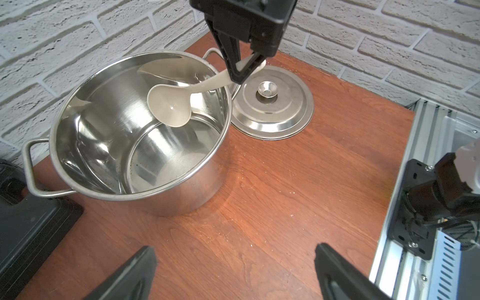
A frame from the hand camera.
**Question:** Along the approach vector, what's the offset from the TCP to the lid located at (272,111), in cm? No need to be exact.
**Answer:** 38 cm

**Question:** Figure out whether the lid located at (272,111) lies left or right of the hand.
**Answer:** right

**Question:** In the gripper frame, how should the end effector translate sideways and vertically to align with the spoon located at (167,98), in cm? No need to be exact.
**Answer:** left: 12 cm and up: 4 cm

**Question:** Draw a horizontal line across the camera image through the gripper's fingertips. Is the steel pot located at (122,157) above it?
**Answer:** yes

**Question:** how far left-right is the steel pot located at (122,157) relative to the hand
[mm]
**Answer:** left: 248 mm

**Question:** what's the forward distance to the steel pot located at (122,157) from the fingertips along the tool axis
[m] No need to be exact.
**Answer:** 0.26 m

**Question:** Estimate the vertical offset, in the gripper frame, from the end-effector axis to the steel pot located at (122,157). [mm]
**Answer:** down: 84 mm

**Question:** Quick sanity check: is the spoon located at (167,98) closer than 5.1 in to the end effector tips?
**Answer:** no

